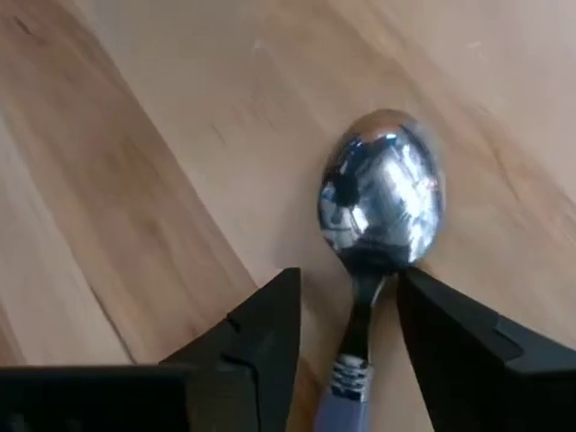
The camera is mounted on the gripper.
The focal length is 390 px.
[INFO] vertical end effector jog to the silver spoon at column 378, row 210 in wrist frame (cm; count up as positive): 2.3
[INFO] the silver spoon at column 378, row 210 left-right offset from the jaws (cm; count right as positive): 0.4
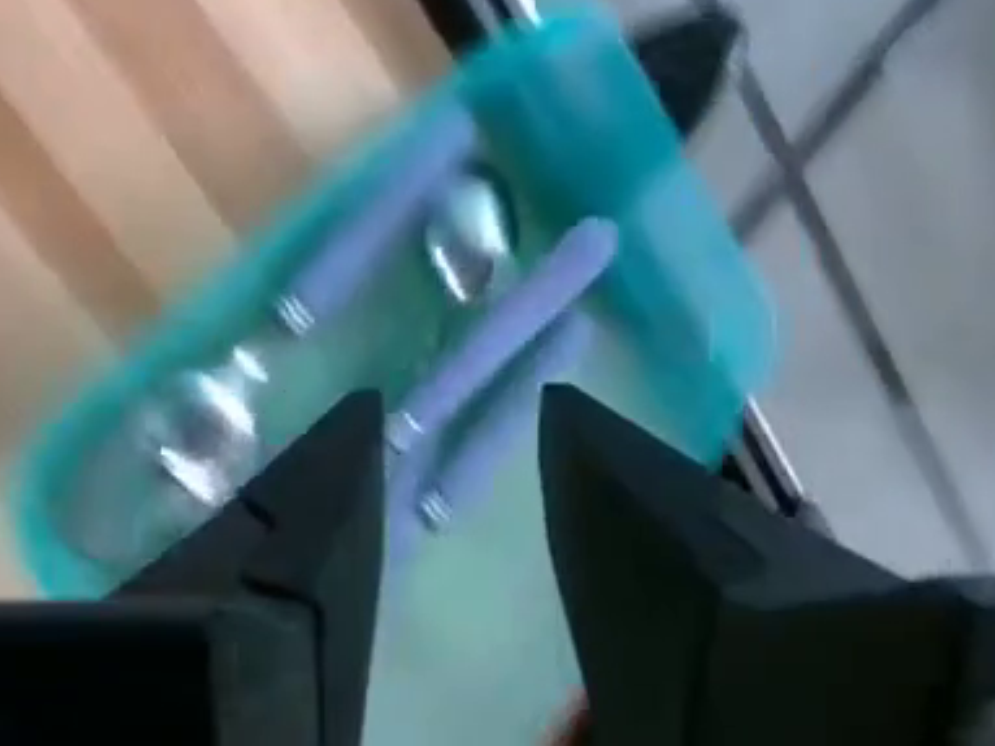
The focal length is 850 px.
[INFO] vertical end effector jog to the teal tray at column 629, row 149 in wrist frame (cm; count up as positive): 0.8
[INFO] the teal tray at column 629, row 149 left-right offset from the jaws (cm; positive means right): 5.7
